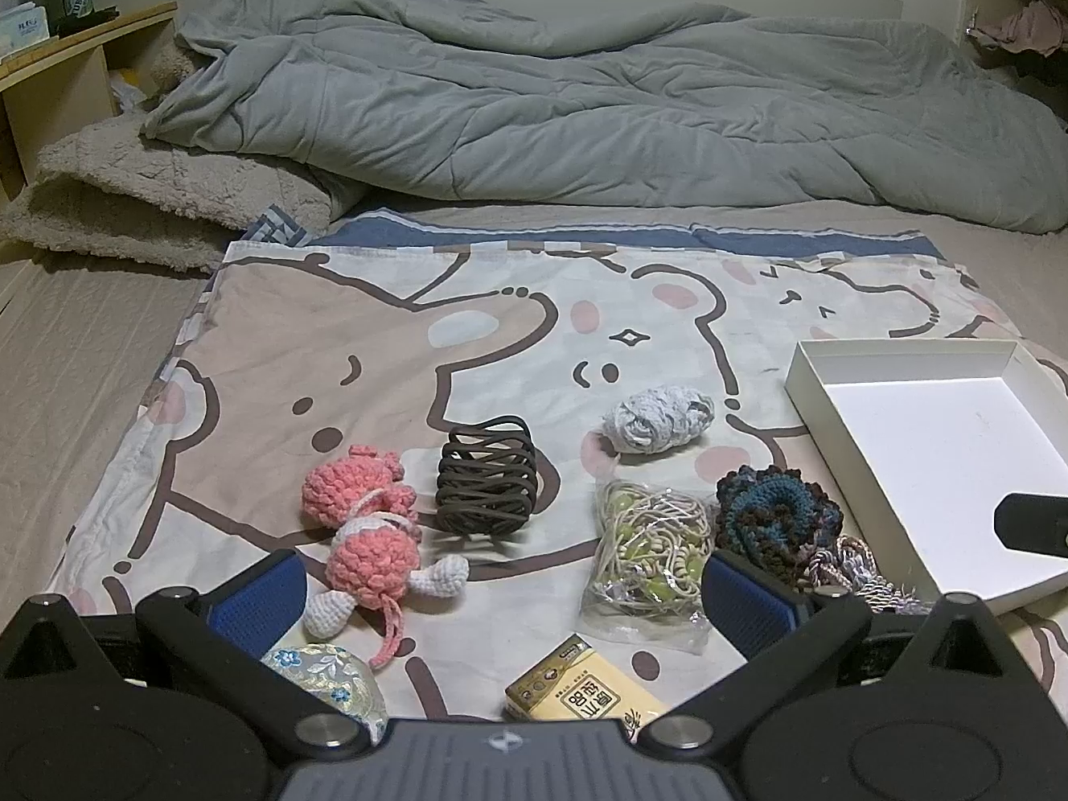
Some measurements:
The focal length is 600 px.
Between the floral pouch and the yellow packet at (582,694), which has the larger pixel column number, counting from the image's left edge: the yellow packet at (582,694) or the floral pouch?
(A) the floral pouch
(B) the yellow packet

B

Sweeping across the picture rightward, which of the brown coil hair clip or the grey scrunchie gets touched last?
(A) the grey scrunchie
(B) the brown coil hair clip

A

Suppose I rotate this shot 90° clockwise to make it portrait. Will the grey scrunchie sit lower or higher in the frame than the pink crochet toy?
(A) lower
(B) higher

A

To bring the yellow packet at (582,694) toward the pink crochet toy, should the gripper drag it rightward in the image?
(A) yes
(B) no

B

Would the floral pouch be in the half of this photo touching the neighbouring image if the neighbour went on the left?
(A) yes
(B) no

A

